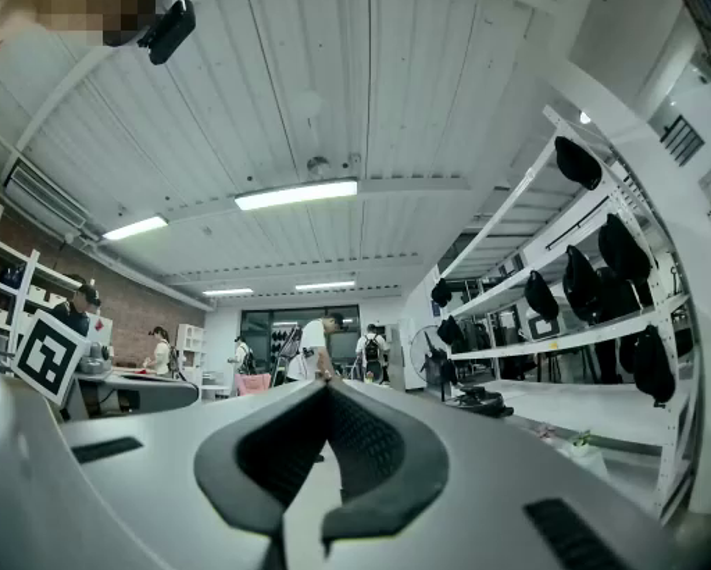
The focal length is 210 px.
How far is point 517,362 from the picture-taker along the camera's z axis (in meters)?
2.382

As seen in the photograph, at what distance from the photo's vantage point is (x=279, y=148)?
5.501 feet

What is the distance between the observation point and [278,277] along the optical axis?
411.3 centimetres

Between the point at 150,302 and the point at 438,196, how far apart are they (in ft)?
19.566

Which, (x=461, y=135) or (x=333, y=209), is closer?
(x=461, y=135)

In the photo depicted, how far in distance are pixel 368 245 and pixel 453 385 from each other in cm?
249.0

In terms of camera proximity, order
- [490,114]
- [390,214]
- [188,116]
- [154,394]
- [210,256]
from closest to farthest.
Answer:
[154,394]
[188,116]
[490,114]
[390,214]
[210,256]

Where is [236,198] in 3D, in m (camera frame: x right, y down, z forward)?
(-1.094, -0.815, 1.679)

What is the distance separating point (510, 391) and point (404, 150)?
2384 millimetres

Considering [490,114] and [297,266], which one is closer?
[490,114]

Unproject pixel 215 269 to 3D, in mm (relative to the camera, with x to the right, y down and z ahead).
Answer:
(-2895, -324, 3800)

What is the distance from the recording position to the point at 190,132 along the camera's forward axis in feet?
4.196

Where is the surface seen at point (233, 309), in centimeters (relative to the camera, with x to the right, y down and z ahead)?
(-326.5, 68.1, 509.2)

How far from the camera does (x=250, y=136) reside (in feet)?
4.931

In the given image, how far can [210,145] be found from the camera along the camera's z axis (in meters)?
1.460

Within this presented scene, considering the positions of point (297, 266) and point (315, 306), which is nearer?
point (297, 266)

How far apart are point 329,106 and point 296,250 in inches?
96.88

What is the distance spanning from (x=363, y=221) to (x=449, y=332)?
185.4 centimetres

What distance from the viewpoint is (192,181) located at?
1776 millimetres

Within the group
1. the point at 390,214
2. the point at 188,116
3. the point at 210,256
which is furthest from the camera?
the point at 210,256

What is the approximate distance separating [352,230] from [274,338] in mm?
3405

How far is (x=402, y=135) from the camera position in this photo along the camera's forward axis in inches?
67.28

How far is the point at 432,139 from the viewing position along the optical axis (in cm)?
176.6
